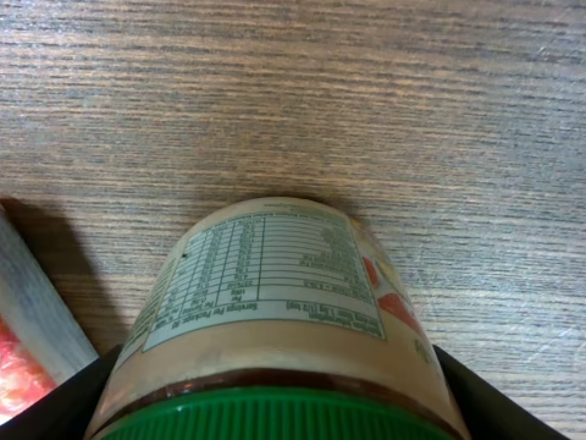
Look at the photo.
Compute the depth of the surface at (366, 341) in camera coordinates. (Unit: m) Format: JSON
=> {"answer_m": 0.063}
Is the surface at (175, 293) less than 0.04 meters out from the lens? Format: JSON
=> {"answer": false}
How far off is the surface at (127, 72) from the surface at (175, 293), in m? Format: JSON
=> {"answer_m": 0.053}
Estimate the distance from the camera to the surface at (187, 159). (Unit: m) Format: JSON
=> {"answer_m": 0.099}
